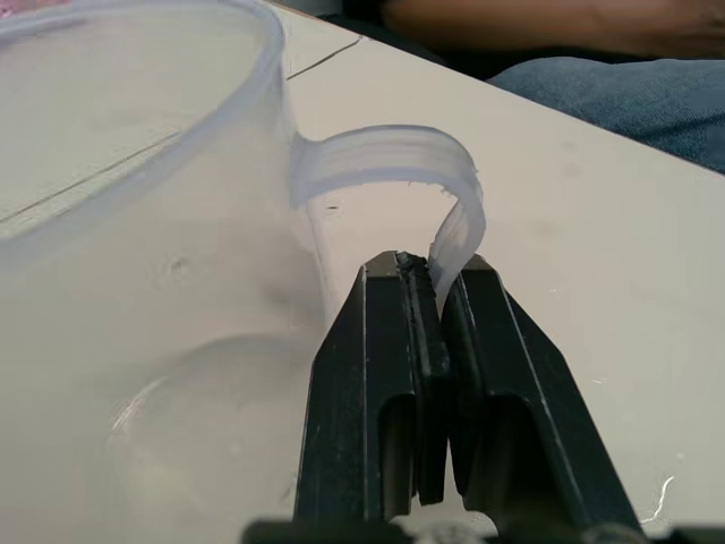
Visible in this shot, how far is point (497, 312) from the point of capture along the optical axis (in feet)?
0.209

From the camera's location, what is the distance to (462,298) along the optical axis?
0.065 m

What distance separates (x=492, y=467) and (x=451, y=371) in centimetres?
1.4

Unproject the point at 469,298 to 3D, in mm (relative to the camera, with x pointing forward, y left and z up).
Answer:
(65, -16, -4)

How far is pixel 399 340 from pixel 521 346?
0.054ft

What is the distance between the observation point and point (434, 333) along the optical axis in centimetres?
6.2

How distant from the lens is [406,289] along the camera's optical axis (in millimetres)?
68

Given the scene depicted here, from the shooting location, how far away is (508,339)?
60 mm

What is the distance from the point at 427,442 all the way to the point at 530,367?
17mm

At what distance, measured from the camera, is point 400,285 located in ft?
0.223

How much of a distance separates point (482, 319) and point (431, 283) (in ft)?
0.037

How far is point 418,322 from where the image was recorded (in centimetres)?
6.4

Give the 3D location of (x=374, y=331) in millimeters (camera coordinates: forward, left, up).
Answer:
(61, -2, -9)

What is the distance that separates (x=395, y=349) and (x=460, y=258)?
0.070 ft

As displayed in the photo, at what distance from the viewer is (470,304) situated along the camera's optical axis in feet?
0.211

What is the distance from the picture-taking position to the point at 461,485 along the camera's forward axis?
0.061m

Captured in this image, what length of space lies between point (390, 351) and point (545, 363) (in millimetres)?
21

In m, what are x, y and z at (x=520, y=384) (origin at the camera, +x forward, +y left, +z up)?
(0.056, -0.020, -0.015)
